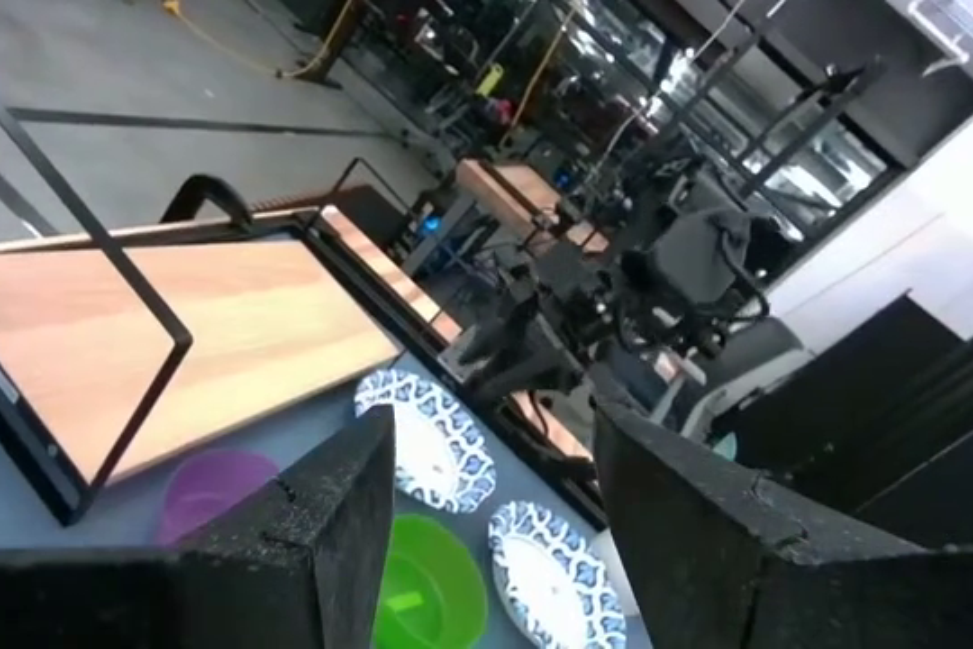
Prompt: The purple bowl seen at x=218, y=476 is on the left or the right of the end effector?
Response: Left.

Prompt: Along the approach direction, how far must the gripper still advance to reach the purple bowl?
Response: 28.0 cm.

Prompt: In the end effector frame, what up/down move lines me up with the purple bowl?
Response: 20.0 cm down.

